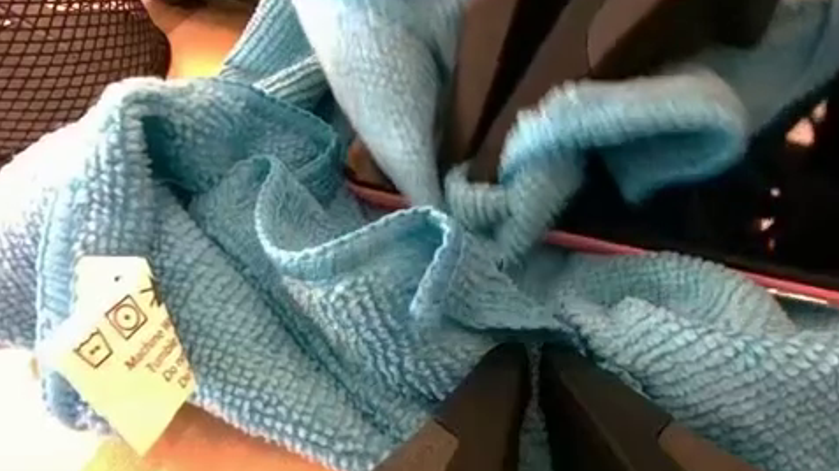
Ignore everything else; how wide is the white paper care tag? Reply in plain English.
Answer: I'd say 0.024 metres.
